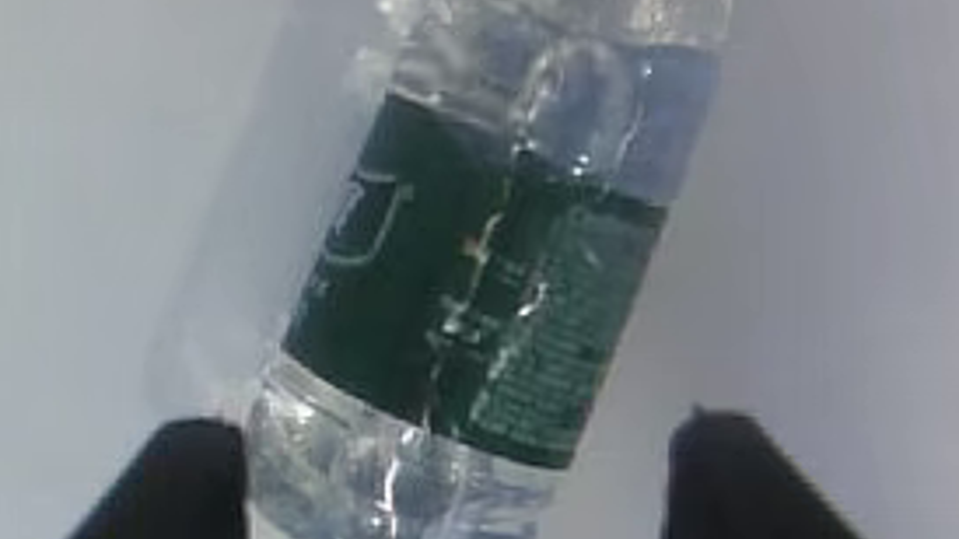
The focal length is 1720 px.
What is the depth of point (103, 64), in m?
0.356
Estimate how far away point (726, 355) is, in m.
0.367
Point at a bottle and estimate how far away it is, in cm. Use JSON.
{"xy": [428, 390], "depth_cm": 30.4}
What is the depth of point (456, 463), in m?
0.306
